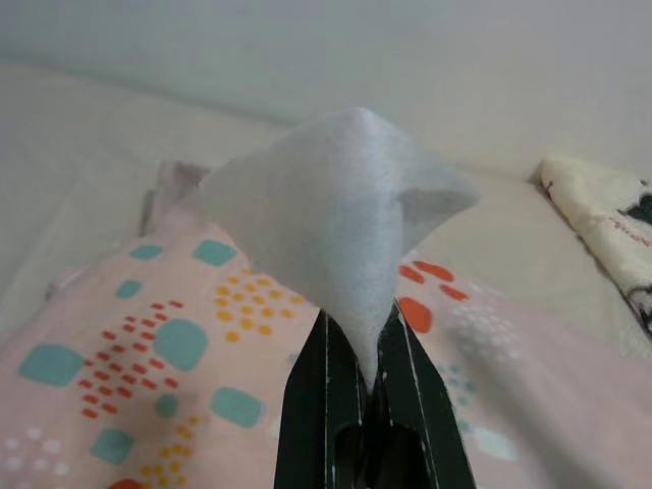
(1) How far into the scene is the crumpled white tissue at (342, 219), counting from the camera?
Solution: around 7.8 cm
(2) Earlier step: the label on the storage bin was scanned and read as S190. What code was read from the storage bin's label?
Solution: The storage bin's label was read as S190.
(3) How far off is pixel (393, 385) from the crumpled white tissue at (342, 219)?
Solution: around 3.1 cm
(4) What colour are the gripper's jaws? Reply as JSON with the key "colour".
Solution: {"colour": "black"}
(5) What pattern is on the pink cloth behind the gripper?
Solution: coloured spots, dashes and blobs
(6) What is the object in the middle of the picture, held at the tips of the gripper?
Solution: a white tissue or thin cloth
